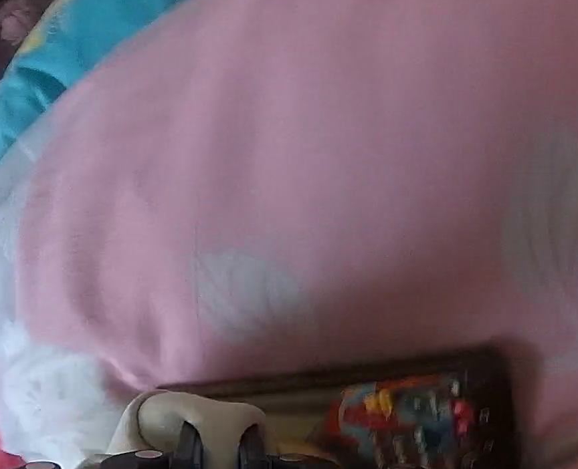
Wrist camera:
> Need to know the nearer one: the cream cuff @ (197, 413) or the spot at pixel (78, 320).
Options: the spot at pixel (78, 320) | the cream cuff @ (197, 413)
the cream cuff @ (197, 413)
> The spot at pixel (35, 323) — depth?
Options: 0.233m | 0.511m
0.233m
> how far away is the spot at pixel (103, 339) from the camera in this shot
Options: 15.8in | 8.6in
8.6in
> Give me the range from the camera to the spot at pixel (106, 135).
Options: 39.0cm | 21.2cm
21.2cm
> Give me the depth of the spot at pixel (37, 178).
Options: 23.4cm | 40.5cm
23.4cm
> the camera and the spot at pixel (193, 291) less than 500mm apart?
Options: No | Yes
Yes
